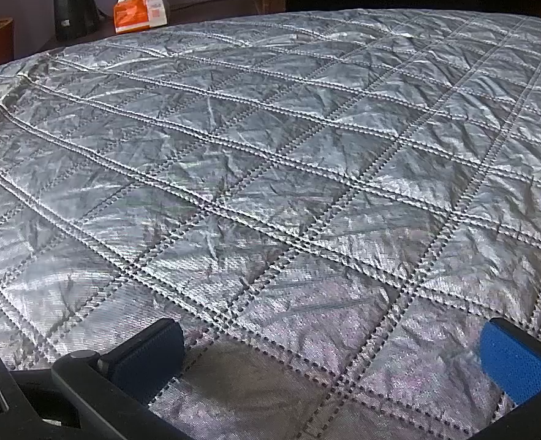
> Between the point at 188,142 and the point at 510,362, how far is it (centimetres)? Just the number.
22
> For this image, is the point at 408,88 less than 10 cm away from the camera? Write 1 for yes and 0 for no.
0
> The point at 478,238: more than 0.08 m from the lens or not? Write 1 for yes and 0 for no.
1
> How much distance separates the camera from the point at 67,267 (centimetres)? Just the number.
19
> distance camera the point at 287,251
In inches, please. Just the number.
7
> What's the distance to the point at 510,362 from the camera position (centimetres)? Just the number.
11
